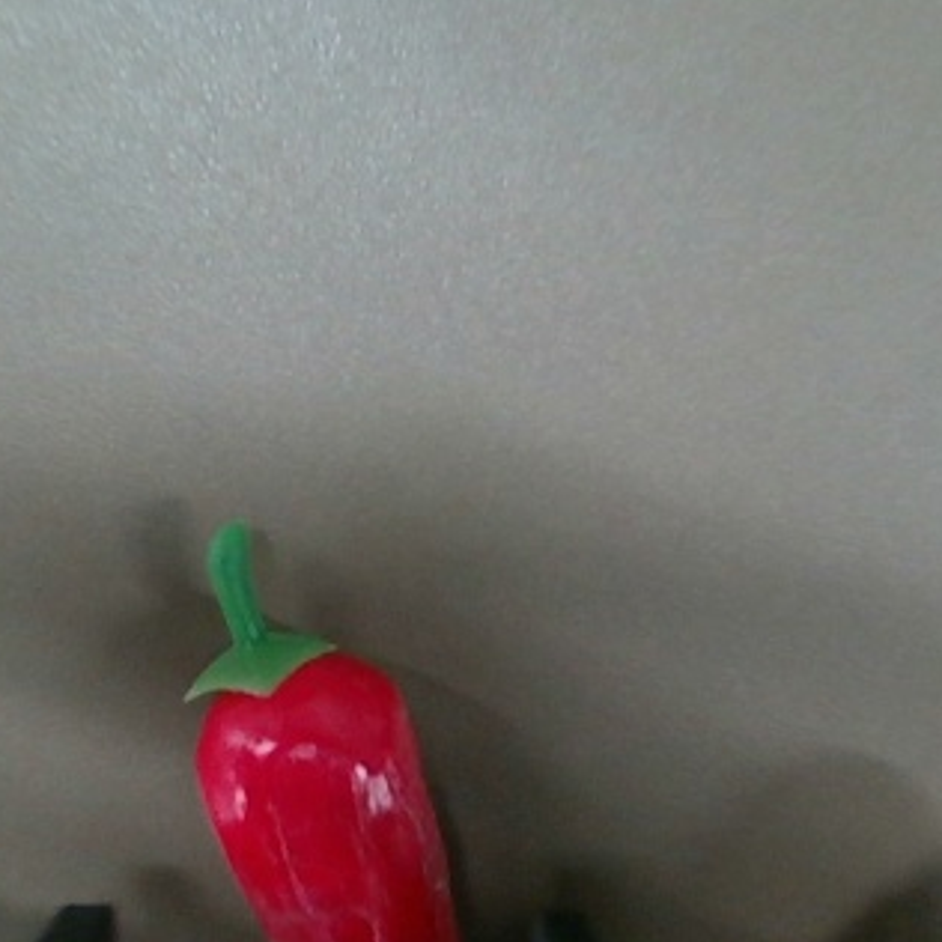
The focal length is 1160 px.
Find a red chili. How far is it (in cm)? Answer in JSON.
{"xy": [317, 800], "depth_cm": 15.3}
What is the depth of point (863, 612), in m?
0.18
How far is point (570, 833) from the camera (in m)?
0.18
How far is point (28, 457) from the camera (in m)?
0.17
